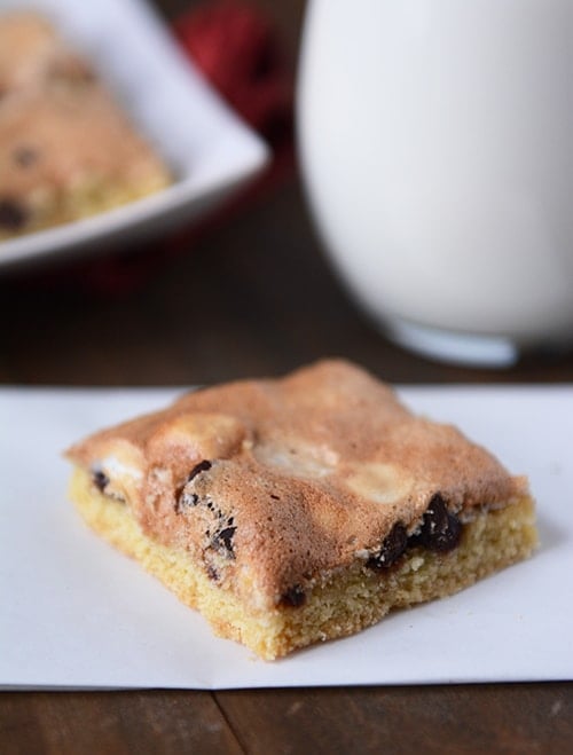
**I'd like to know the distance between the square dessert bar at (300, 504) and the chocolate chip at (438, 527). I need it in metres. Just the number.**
0.023

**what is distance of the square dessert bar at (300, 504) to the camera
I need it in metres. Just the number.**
0.310

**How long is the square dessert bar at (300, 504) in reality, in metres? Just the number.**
0.075

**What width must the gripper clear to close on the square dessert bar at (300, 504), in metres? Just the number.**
0.047

